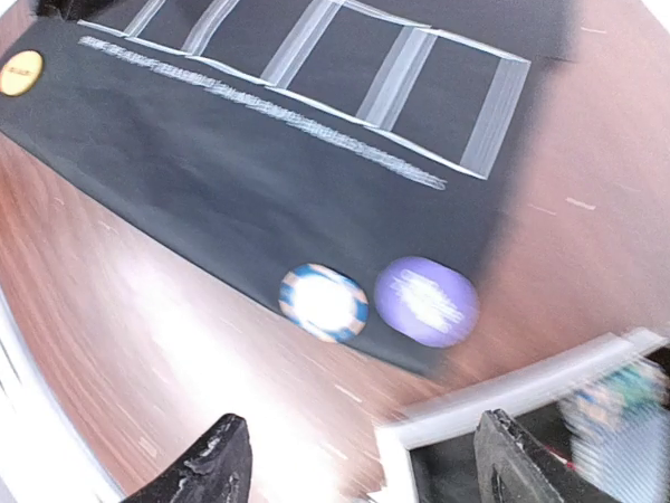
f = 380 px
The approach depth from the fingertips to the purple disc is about 124 mm.
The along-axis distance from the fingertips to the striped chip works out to 130 mm.
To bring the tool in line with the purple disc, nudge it right.
